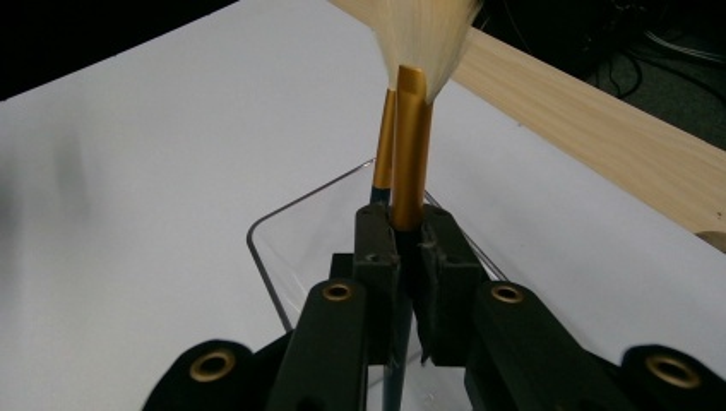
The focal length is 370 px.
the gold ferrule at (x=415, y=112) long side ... 0.038 meters
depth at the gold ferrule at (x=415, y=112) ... 0.083 meters
